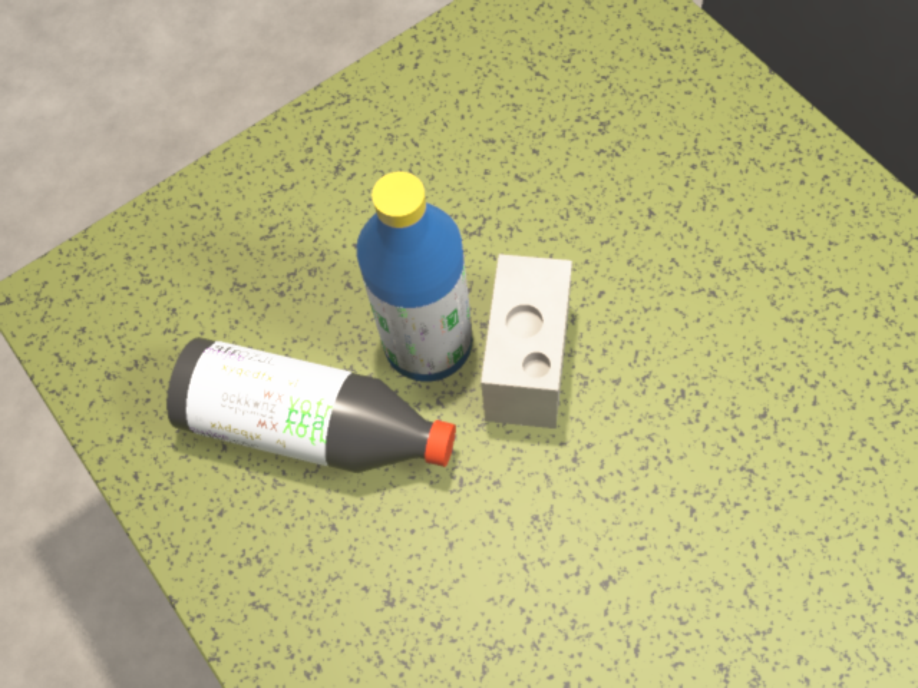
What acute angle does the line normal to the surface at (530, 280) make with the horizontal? Roughly 90 deg
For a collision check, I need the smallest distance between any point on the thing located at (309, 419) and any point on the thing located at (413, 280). Roughly 2.2 centimeters
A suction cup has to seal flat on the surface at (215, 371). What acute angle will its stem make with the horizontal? Roughly 88 deg
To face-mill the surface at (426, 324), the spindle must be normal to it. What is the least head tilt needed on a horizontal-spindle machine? Roughly 0 deg
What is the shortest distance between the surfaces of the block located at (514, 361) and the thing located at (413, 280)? Roughly 1.7 centimeters
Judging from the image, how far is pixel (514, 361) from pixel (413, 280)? Roughly 9.9 centimeters
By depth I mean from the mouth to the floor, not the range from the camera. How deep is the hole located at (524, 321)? Roughly 1.1 centimeters
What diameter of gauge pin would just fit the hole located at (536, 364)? Roughly 1.9 centimeters
